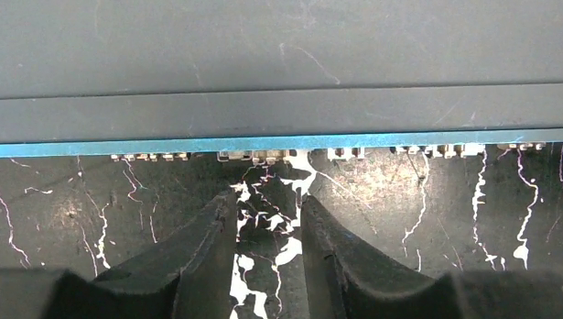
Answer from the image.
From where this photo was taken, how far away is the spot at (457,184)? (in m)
0.188 meters

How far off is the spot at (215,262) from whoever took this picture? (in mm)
99 millimeters

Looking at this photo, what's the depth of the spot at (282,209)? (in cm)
18.9 centimeters

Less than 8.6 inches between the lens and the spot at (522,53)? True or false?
true

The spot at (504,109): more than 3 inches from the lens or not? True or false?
true

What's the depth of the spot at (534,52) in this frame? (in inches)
5.2 inches

